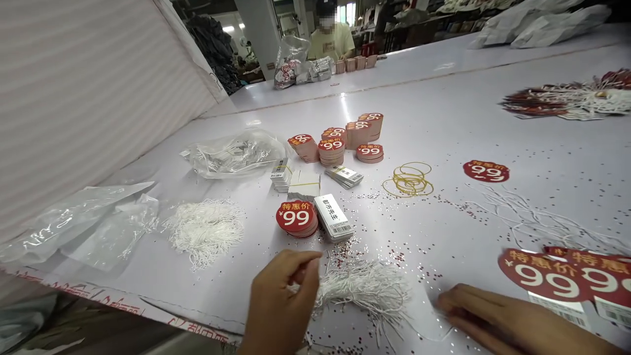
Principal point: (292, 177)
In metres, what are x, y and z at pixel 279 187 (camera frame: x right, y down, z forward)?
(-0.032, 0.034, 0.393)

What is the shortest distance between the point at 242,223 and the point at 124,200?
1.757 ft

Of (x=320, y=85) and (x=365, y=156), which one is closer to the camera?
(x=365, y=156)

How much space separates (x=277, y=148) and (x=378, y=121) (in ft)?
1.030

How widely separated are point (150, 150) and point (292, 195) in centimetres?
106.3

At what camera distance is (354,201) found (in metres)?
0.338

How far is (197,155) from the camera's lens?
1.265 feet

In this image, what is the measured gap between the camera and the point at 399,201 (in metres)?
0.316

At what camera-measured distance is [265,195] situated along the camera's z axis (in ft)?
1.377

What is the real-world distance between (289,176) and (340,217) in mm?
189

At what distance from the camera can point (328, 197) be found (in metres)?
0.285

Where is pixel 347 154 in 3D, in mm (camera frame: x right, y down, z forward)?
(170, -90, 465)

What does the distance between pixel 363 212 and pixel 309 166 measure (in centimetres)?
22.3

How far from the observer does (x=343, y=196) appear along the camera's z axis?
0.355 m

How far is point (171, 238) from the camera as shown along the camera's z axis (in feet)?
1.135

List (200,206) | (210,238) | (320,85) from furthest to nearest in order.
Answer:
1. (320,85)
2. (200,206)
3. (210,238)

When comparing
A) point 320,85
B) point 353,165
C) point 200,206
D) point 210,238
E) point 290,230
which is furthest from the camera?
point 320,85

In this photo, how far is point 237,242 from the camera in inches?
12.99

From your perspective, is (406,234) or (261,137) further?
(261,137)

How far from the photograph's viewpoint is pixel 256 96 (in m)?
2.663

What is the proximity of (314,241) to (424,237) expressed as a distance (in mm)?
185

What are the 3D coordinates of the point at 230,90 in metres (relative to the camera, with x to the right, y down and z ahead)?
(-0.920, -1.737, 2.321)

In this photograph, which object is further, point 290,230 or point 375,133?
point 375,133
